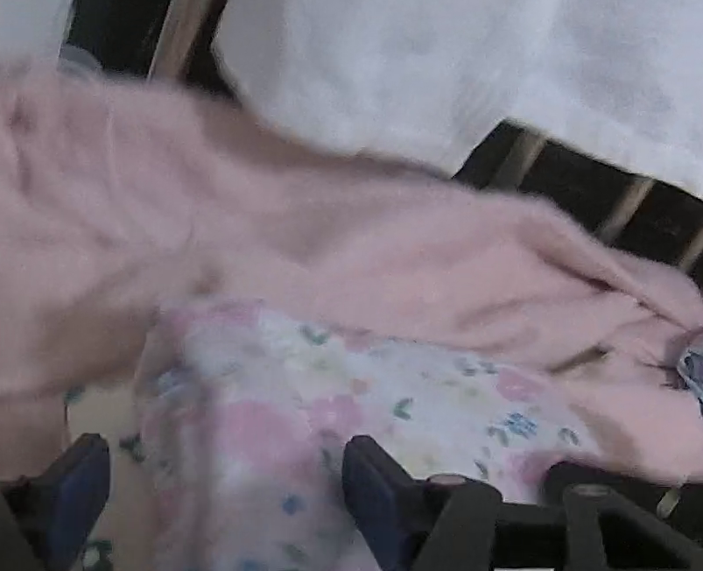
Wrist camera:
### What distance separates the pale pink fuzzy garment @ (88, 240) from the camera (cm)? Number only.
26.1

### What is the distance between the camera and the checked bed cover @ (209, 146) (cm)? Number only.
not in frame

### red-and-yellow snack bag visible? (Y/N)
N

